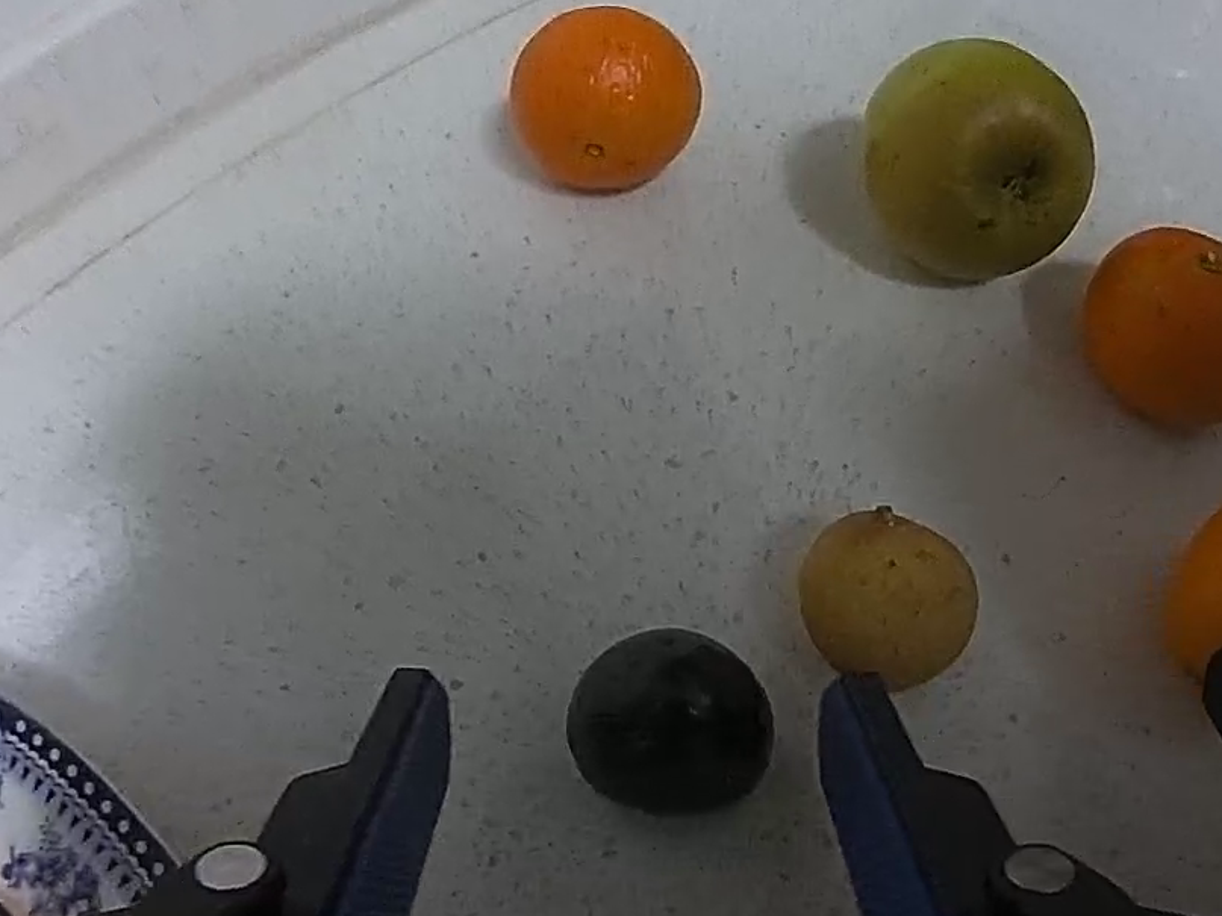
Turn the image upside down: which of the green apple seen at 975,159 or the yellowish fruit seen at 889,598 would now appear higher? The yellowish fruit.
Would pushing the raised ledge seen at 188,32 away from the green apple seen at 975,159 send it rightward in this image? No.
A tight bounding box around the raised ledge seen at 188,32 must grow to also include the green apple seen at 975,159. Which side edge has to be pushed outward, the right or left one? Right.
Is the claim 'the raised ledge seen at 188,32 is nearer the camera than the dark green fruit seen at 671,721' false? Yes.
